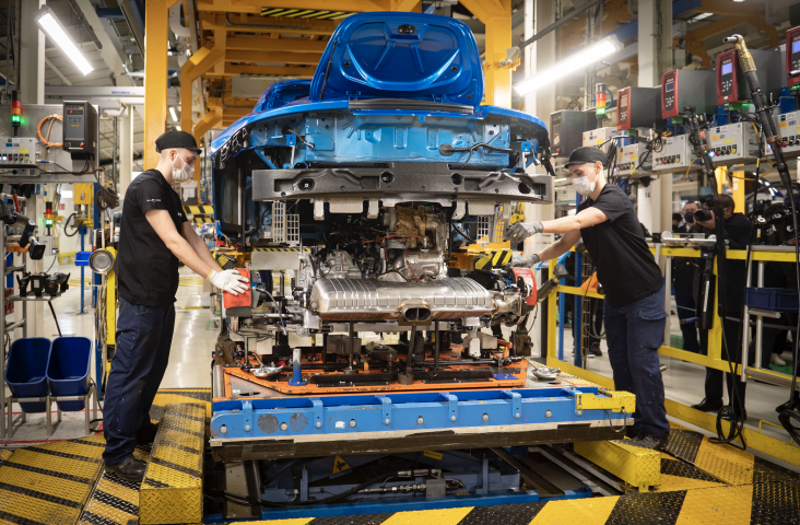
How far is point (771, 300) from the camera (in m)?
3.490
